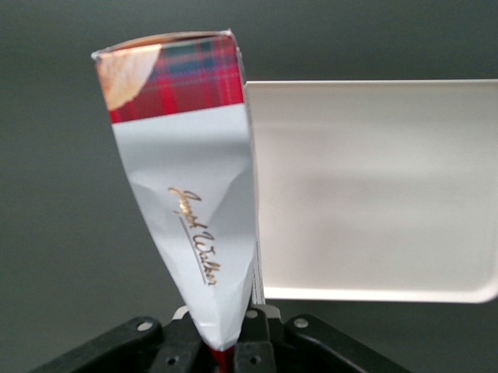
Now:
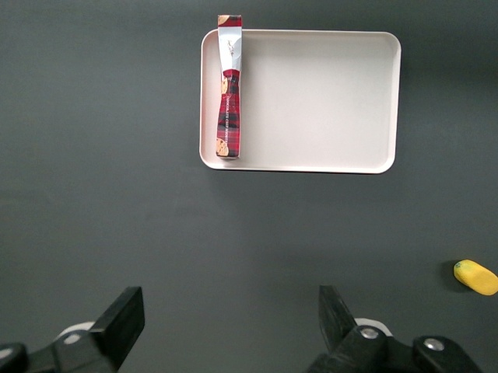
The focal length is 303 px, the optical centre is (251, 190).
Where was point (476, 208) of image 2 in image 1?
out of view
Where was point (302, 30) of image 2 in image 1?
[361, 81]
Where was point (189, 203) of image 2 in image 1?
hidden
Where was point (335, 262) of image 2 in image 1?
out of view
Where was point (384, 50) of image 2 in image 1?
[497, 110]
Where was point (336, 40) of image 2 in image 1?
[416, 94]
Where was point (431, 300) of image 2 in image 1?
out of view
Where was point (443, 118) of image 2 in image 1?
out of view
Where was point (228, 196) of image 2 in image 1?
hidden
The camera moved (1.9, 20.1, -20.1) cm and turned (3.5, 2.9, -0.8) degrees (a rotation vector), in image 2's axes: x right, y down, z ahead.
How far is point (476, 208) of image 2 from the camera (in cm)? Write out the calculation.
In image 1: out of view, so can't triangulate
Depth by eye ≈ 59.2 cm
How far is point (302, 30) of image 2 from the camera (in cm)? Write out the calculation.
In image 1: (361, 81)
Lens distortion: small
Without the rotation = (361, 81) rotated by (-3.5, -2.9, 0.8) degrees = (343, 104)
Disparity in y = 104 - 30 = 74 px
Pixels from centre = 104 - 190 = -86 px
Depth = (focal length · move down - pixels from centre · move ahead) / disparity = (303 · 20.1 - (-86) · (-20.1)) / 74 = (6090.3 - 1728.6) / 74 = 4361.7 / 74 = 58.9 cm
